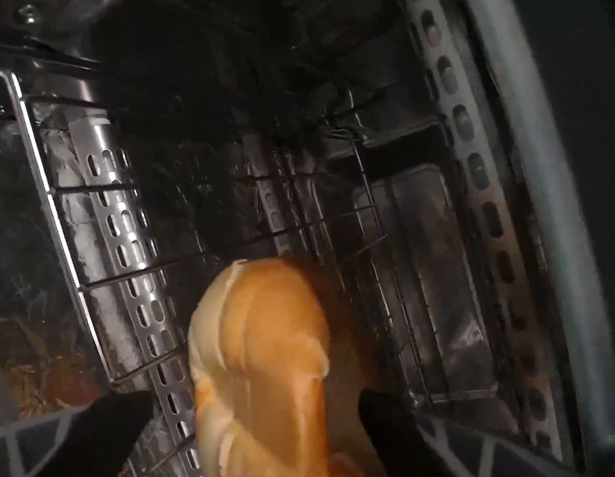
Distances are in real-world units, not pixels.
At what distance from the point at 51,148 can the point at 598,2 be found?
20.1 cm

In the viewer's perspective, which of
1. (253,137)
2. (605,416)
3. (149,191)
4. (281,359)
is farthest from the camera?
(253,137)

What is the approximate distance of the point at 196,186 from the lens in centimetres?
27.0

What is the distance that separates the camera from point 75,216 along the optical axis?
0.612ft

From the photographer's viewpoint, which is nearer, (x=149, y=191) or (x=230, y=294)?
(x=230, y=294)

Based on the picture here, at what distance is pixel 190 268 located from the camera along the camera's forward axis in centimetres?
22.7

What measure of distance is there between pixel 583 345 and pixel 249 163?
0.906ft

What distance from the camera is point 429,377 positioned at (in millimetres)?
386

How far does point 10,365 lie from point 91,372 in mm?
40

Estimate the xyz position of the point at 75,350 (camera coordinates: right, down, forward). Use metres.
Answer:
(-0.096, 0.046, 0.172)

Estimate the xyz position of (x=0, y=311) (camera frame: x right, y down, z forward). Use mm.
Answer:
(-111, 25, 144)

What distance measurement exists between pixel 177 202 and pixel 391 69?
0.529ft

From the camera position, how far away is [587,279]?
6.4 centimetres

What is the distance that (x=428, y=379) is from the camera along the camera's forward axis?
0.386 metres

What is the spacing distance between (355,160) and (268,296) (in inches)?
10.85

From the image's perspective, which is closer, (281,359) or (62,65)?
(281,359)

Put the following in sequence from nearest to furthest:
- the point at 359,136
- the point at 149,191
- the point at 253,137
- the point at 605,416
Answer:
the point at 605,416, the point at 149,191, the point at 253,137, the point at 359,136

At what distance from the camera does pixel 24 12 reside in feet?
0.372

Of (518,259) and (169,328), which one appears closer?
(518,259)

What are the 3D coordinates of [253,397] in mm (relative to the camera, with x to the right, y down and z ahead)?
(-13, 40, 110)

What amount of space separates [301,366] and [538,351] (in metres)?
0.069

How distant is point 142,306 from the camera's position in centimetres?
18.9

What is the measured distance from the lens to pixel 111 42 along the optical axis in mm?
144
